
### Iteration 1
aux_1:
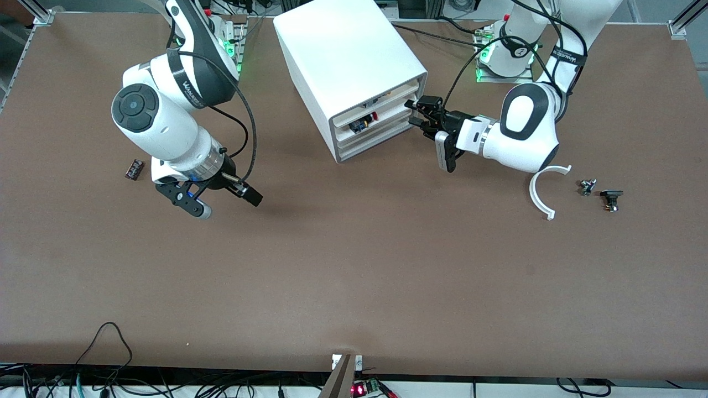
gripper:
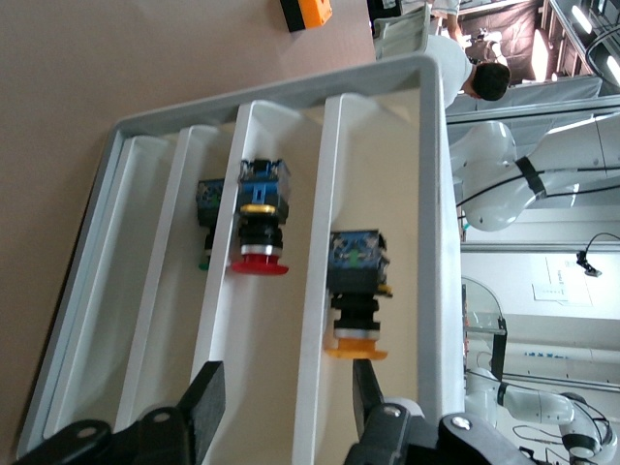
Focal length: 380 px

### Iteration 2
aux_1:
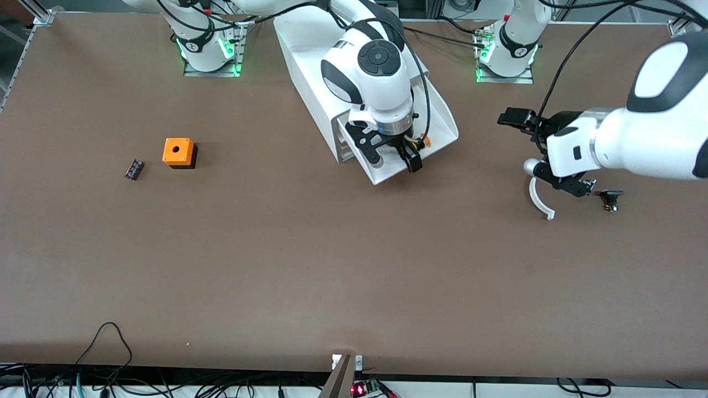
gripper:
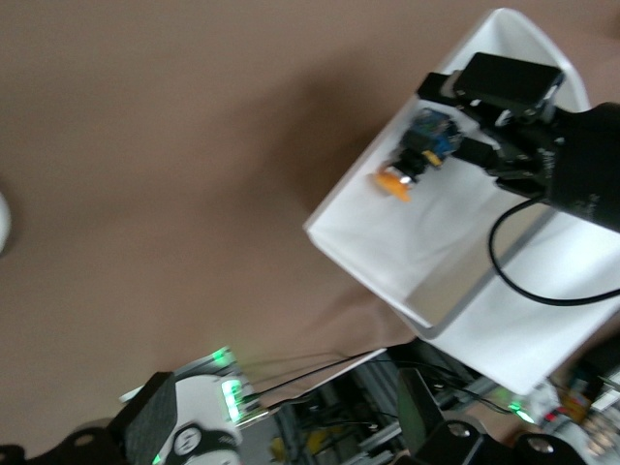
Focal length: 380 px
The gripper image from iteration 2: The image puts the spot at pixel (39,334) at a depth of 51.9 centimetres.
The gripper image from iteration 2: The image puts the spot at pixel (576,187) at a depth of 27.2 centimetres.
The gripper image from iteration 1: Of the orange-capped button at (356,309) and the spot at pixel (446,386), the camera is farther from the orange-capped button at (356,309).
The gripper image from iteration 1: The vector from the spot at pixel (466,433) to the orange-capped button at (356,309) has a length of 12.6 centimetres.
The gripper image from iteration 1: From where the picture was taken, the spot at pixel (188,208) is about 30.3 centimetres away.
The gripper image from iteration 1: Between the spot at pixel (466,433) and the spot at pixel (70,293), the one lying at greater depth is the spot at pixel (70,293).
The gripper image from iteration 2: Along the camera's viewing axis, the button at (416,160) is 35.1 centimetres out.
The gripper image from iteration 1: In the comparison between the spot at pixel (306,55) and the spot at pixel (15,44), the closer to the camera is the spot at pixel (15,44).
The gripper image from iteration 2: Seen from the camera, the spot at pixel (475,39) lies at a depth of 34.5 centimetres.
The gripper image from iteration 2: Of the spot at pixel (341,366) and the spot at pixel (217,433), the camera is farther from the spot at pixel (341,366).
